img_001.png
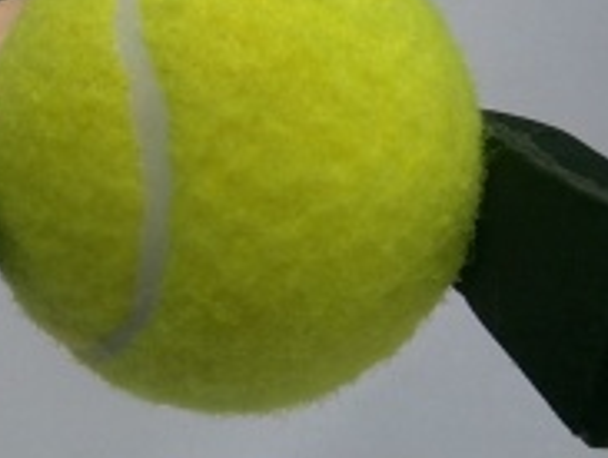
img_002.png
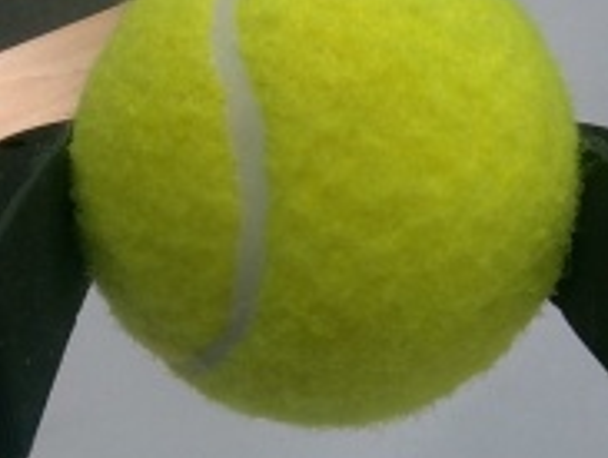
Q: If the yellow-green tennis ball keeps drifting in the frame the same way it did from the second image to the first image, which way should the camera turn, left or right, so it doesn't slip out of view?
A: Left
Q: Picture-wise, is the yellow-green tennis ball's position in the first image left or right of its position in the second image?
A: Left
